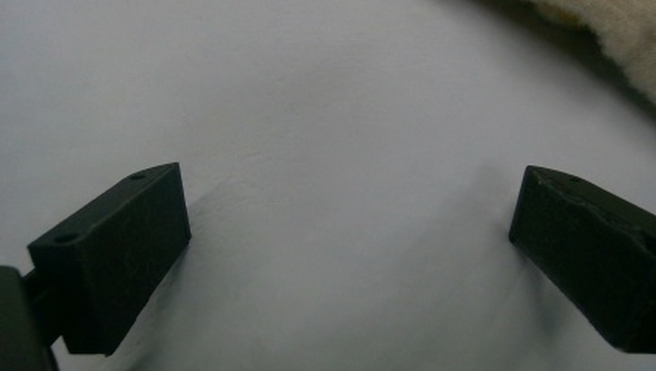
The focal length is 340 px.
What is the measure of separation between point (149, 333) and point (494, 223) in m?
0.100

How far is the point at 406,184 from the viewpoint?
0.105 m

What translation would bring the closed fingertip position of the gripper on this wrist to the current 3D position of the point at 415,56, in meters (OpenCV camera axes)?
(0.023, -0.051, 0.015)

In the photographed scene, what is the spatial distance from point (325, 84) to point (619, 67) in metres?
0.112

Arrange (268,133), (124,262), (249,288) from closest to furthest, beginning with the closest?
(124,262)
(249,288)
(268,133)

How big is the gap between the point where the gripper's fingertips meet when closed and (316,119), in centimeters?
2.8

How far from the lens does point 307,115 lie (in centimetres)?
11.5

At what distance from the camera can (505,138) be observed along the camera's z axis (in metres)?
0.113

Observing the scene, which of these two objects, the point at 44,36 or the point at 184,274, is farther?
the point at 44,36

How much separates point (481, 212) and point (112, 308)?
9.6cm

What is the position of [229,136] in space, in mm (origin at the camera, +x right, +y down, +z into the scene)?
(-32, -16, 110)

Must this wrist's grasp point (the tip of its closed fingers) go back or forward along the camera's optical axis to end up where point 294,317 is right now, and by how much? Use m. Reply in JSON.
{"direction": "back", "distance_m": 0.024}

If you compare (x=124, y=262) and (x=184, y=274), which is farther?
(x=184, y=274)

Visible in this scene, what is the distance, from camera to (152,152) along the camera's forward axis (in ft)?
0.351

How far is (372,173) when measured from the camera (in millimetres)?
106

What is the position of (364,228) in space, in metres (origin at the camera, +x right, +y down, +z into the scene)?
(0.011, 0.012, 0.098)

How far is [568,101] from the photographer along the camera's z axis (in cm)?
12.0

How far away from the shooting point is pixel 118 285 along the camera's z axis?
0.063m

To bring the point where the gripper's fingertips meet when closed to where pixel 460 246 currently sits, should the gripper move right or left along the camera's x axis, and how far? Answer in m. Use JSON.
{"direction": "right", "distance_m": 0.028}

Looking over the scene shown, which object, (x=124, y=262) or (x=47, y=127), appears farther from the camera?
(x=47, y=127)

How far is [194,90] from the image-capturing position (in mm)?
117

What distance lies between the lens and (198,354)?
0.275ft

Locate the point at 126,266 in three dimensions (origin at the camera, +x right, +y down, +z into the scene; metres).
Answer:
(-0.039, 0.016, 0.065)

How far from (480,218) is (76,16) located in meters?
0.166

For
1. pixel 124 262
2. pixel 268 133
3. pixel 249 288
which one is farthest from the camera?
pixel 268 133

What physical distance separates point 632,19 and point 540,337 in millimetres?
107

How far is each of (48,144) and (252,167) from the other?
2.64 inches
